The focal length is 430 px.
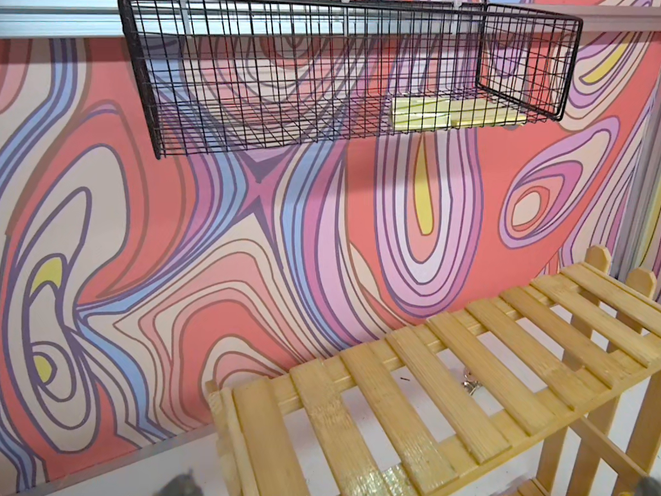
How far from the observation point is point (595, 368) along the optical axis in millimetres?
226

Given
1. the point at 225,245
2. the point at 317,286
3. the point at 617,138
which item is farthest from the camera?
the point at 617,138

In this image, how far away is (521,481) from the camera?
0.463 m

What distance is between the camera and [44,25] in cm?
39.9

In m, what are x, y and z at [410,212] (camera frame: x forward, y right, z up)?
(0.616, 0.119, 0.048)

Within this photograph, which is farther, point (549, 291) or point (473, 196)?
point (473, 196)

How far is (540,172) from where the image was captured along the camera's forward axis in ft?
2.177

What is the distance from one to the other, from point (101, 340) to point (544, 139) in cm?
65.4

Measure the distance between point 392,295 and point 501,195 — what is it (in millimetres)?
231

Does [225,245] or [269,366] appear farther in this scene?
[269,366]

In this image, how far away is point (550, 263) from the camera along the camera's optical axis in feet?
2.462

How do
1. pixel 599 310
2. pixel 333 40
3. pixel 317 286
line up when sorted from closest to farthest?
pixel 599 310 < pixel 333 40 < pixel 317 286

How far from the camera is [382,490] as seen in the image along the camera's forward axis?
183 mm

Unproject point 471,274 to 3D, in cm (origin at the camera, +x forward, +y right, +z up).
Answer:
(69.7, 24.0, -4.3)

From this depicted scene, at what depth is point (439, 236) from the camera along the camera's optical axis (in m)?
0.648

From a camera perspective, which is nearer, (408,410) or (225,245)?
(408,410)

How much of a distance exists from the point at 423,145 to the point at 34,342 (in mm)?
495

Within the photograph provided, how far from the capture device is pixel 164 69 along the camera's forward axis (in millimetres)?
458

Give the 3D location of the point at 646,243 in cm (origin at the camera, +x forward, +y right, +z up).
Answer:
(74.9, 62.0, 0.8)

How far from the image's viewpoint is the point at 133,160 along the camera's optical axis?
0.485m

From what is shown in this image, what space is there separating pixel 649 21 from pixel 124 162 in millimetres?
724

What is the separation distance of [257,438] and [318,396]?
35 mm

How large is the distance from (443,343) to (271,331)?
378 millimetres
